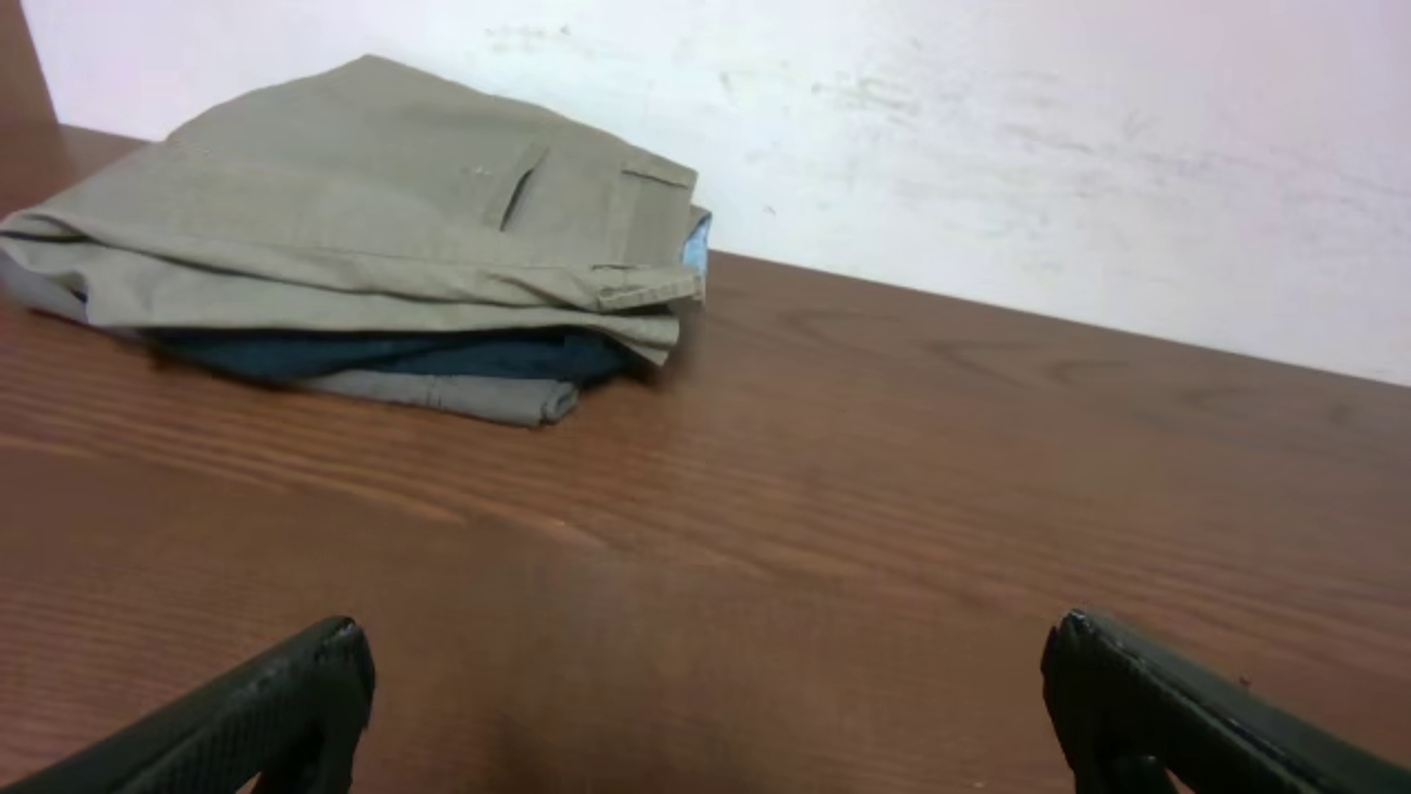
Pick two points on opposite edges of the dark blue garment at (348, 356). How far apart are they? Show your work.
True span ~ 23.7 cm
Edges: (173, 356), (631, 356)
Apparent span = 631 - 173 = 458 px
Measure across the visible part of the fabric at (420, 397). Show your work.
True span ~ 12.3 cm
Edges: (333, 393), (575, 405)
Apparent span = sqrt((575 - 333)**2 + (405 - 393)**2) = 242 px
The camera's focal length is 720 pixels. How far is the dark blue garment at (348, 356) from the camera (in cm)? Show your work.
Distance from the camera = focal length * true span / apparent span = 720 * 23.7 / 458 = 37.3 cm
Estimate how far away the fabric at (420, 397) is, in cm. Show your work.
Distance from the camera = focal length * true span / apparent span = 720 * 12.3 / 242 = 36.6 cm
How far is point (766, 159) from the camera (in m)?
0.562
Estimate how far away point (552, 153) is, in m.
0.493
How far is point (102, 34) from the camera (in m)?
0.537
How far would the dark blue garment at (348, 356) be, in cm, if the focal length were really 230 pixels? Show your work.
Distance from the camera = focal length * true span / apparent span = 230 * 23.7 / 458 = 11.9 cm
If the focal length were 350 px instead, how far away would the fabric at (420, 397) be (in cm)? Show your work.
Distance from the camera = focal length * true span / apparent span = 350 * 12.3 / 242 = 17.8 cm
